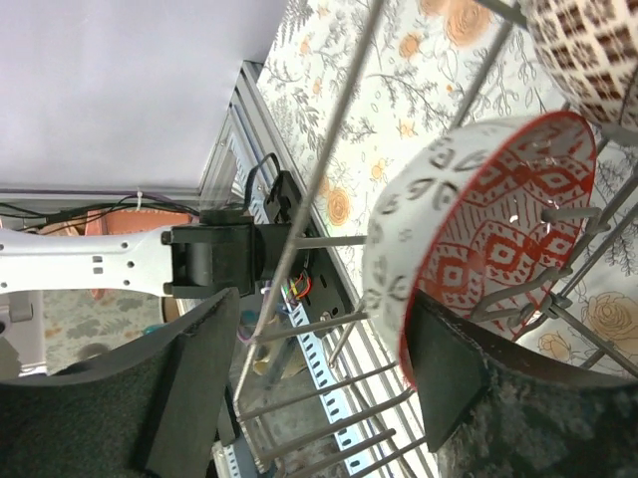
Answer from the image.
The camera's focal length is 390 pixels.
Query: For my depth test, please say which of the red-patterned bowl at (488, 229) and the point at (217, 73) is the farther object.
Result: the point at (217, 73)
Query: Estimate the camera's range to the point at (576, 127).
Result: 0.140 m
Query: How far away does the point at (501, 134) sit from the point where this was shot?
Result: 0.112 m
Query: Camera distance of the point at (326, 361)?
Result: 0.429 m
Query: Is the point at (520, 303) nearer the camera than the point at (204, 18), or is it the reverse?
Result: the point at (520, 303)
